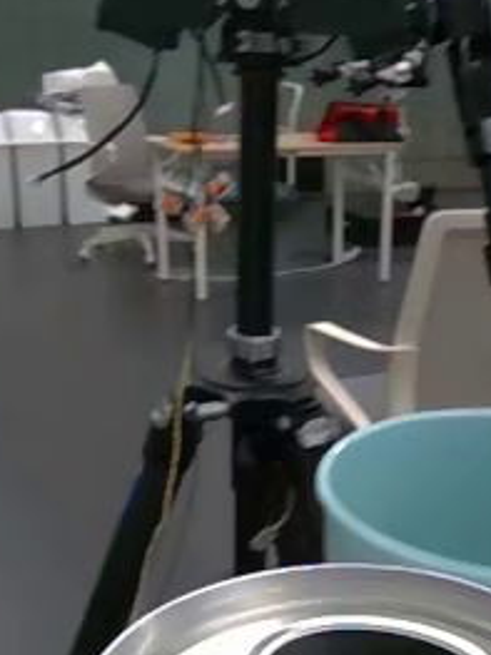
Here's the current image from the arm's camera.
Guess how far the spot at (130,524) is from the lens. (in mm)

846 mm

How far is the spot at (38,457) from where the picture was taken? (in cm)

312.6 cm

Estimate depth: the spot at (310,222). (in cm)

666.1 cm

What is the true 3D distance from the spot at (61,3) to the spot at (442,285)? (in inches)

218.3 in

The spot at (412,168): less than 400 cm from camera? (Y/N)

N

